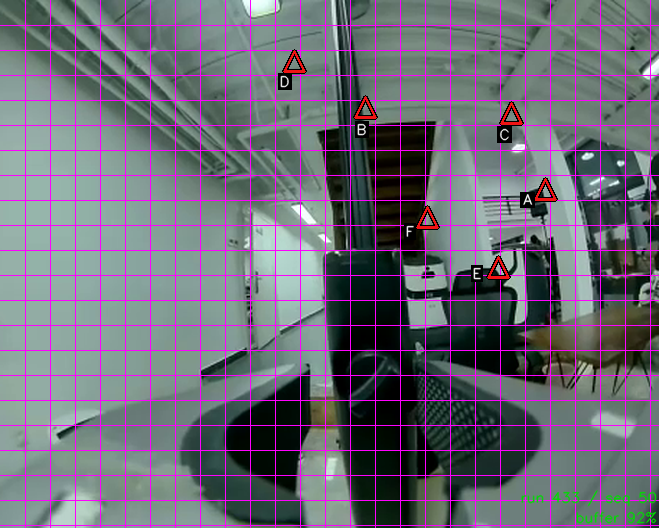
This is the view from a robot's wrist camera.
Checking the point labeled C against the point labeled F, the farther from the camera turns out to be the point labeled F.
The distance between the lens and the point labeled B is 1.63 m.
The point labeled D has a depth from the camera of 1.37 m.
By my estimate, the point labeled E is 1.81 m from the camera.
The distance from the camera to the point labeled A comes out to 1.46 m.
